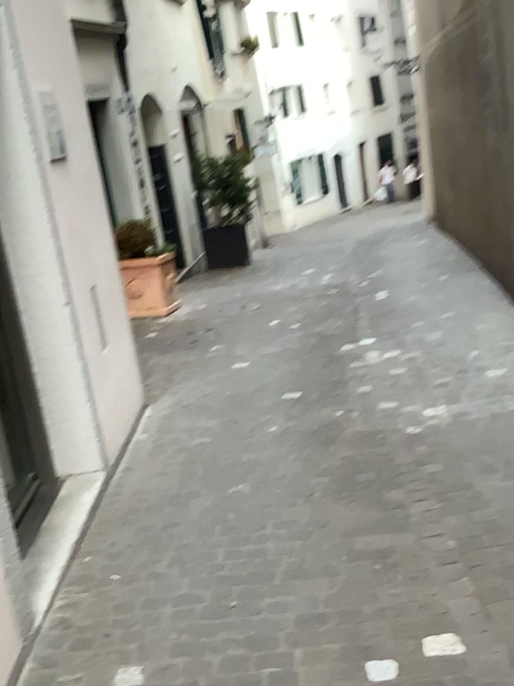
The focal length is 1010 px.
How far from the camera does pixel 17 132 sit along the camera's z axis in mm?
4129

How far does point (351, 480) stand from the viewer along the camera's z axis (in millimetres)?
4055

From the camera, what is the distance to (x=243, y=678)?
2.69m

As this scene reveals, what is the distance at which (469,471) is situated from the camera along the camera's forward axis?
3975mm

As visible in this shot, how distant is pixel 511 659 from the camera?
8.61 feet

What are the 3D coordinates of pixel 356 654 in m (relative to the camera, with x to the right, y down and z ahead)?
(0.27, 0.85, 2.75)

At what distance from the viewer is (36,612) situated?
10.3ft

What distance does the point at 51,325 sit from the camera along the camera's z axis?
423 cm

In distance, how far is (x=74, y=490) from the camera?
13.7 feet

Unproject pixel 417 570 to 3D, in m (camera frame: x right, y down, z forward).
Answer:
(0.51, 0.73, 3.21)

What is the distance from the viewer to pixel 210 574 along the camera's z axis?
336cm
